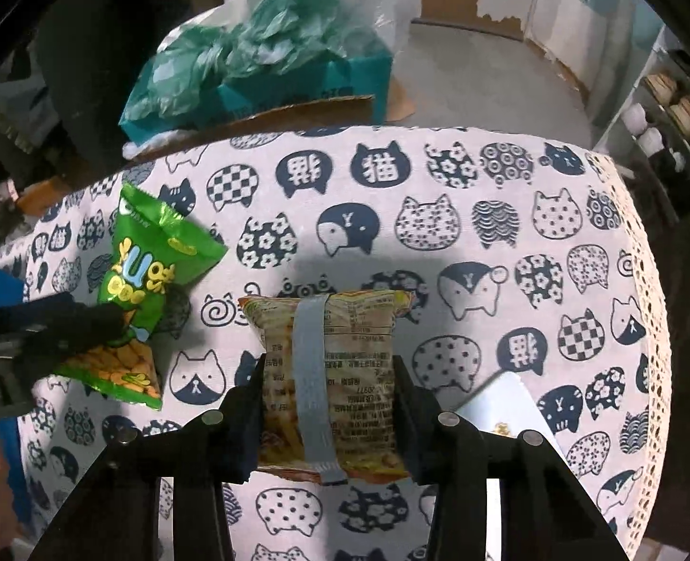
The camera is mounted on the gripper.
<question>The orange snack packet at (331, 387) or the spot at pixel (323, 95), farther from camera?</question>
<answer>The spot at pixel (323, 95) is farther.</answer>
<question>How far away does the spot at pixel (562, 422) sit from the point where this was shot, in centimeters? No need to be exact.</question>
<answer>13 centimeters from the camera.</answer>
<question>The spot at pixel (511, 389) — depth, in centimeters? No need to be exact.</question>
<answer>14 centimeters from the camera.</answer>
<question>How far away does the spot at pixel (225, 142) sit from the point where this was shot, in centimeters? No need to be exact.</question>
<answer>19 centimeters from the camera.</answer>
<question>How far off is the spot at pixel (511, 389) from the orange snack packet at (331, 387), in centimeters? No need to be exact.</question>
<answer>It's about 12 centimeters.</answer>
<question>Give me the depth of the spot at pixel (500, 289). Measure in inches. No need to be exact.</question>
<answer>7 inches.</answer>
